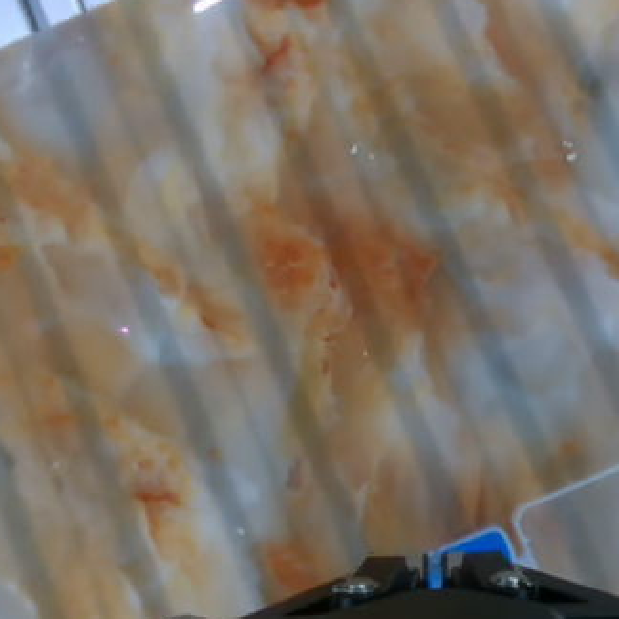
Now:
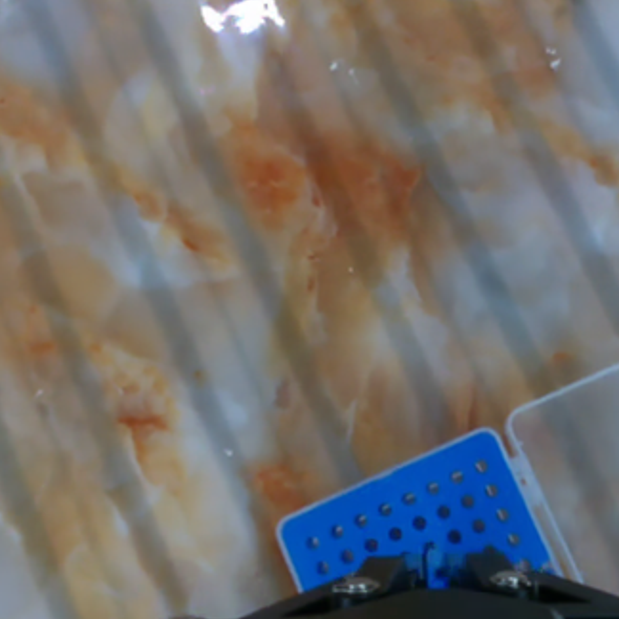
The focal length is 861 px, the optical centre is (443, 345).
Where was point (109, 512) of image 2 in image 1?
[122, 587]
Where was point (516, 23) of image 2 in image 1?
[535, 114]
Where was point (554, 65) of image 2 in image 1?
[571, 158]
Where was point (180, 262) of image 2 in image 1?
[198, 339]
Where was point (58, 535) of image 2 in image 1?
[71, 607]
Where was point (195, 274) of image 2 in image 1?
[212, 351]
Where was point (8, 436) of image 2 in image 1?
[24, 507]
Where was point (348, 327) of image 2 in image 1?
[361, 411]
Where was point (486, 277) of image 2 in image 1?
[497, 367]
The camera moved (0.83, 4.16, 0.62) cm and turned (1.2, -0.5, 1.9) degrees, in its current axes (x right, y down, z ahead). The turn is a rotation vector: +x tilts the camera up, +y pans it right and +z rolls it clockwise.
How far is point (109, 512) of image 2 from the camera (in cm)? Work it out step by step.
In image 1: (122, 587)
Lens distortion: small
Without the rotation = (122, 587) rotated by (-1.2, 0.5, -1.9) degrees = (137, 616)
Shift in y = 616 - 512 = 104 px
Pixels from centre = 616 - 345 = 271 px
Depth = (focal length * move down - pixels from centre * move ahead) / shift = (861 * 4.16 - 271 * 0.62) / 104 = (3581.76 - 168.02) / 104 = 3413.74 / 104 = 32.8 cm
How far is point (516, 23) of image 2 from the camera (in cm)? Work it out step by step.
In image 1: (535, 114)
Lens distortion: small
Without the rotation = (535, 114) rotated by (-1.2, 0.5, -1.9) degrees = (535, 130)
Shift in y = 130 - 23 = 107 px
Pixels from centre = 130 - 345 = -215 px
Depth = (focal length * move down - pixels from centre * move ahead) / shift = (861 * 4.16 - (-215) * 0.62) / 107 = (3581.76 - (-133.3)) / 107 = 3715.06 / 107 = 34.7 cm
